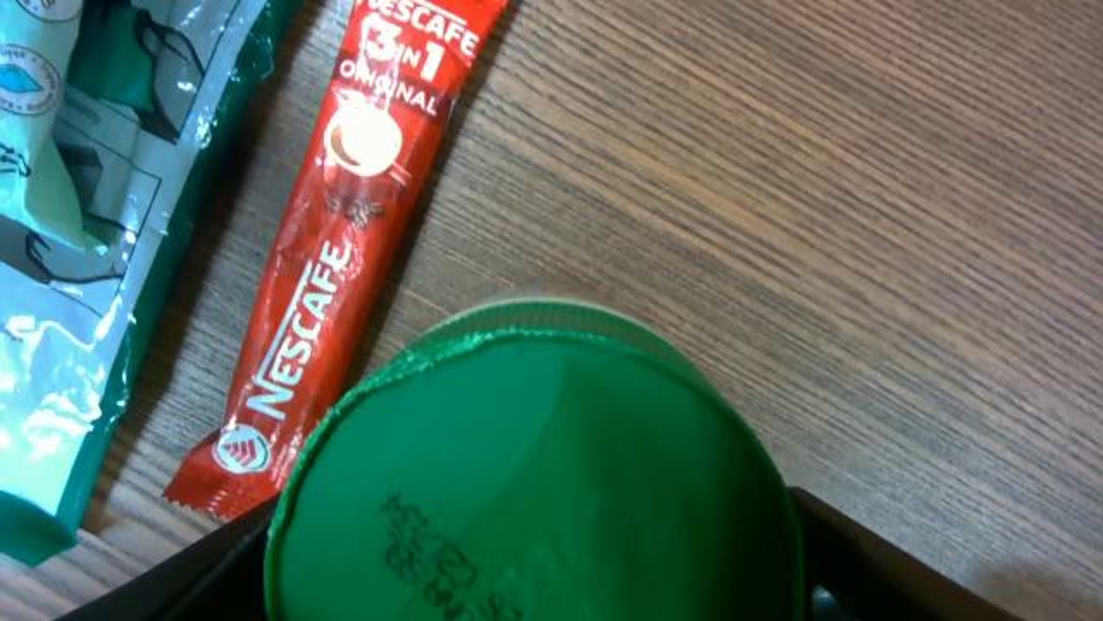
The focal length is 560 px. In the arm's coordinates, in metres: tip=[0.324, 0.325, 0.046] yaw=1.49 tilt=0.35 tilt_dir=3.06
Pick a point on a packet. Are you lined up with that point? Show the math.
Packet: pixel (411, 45)
Spot straight below the gripper: (544, 514)
Offset right in the picture ≈ -0.032 m
Offset up in the picture ≈ 0.094 m
Picture right, in the arm's axes = (cos(yaw), sin(yaw)) = (cos(1.49), sin(1.49)) = (0.081, 0.997)
Picture up, in the arm's axes = (-sin(yaw), cos(yaw)) = (-0.997, 0.081)
Move = offset right × picture right + offset up × picture up = -0.032 × (0.081, 0.997) + 0.094 × (-0.997, 0.081) = (-0.096, -0.024) m
New position = tip + move = (0.324, 0.325) + (-0.096, -0.024) = (0.228, 0.301) m
Length of the move = √((-0.096)² + (-0.024)²) = 0.099 m
Lined up (within 0.02 m)? 0.099 ≥ 0.02, so no
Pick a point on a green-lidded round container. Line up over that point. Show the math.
Green-lidded round container: pixel (538, 482)
Spot straight below the gripper: (544, 514)
Offset right in the picture ≈ 0.000 m
Offset up in the picture ≈ 0.017 m
Picture right, in the arm's axes = (cos(yaw), sin(yaw)) = (cos(1.49), sin(1.49)) = (0.081, 0.997)
Picture up, in the arm's axes = (-sin(yaw), cos(yaw)) = (-0.997, 0.081)
Move = offset right × picture right + offset up × picture up = 0.000 × (0.081, 0.997) + 0.017 × (-0.997, 0.081) = (-0.017, 0.001) m
New position = tip + move = (0.324, 0.325) + (-0.017, 0.001) = (0.307, 0.326) m
Length of the move = √((-0.017)² + 0.001²) = 0.017 m
Lined up before the move (within 0.02 m)? 0.017 < 0.02, so yes
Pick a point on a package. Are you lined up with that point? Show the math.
Package: pixel (169, 66)
Spot straight below the gripper: (544, 514)
Offset right in the picture ≈ -0.088 m
Offset up in the picture ≈ 0.088 m
Picture right, in the arm's axes = (cos(yaw), sin(yaw)) = (cos(1.49), sin(1.49)) = (0.081, 0.997)
Picture up, in the arm's axes = (-sin(yaw), cos(yaw)) = (-0.997, 0.081)
Move = offset right × picture right + offset up × picture up = -0.088 × (0.081, 0.997) + 0.088 × (-0.997, 0.081) = (-0.095, -0.081) m
New position = tip + move = (0.324, 0.325) + (-0.095, -0.081) = (0.229, 0.244) m
Length of the move = √((-0.095)² + (-0.081)²) = 0.125 m
Lined up (within 0.02 m)? 0.125 ≥ 0.02, so no
